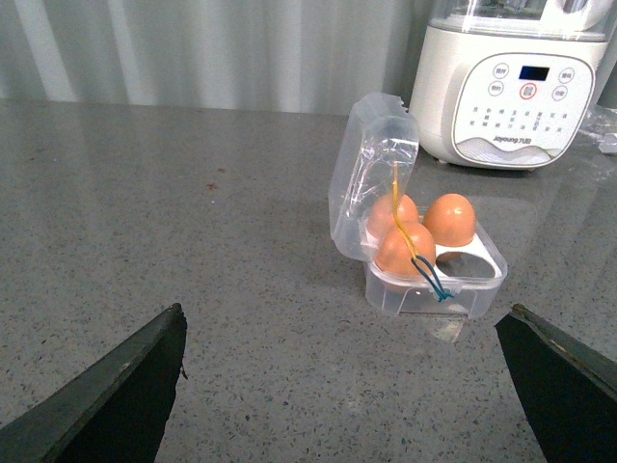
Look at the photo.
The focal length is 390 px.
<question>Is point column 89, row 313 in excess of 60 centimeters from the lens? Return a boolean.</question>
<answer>false</answer>
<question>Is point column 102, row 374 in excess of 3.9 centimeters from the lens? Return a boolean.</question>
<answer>true</answer>
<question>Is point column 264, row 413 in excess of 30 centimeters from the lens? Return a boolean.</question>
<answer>false</answer>
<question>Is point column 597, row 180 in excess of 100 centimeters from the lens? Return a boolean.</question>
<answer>false</answer>
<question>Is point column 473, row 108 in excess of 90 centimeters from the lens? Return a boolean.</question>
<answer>false</answer>
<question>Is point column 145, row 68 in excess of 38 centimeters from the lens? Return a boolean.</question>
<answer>true</answer>
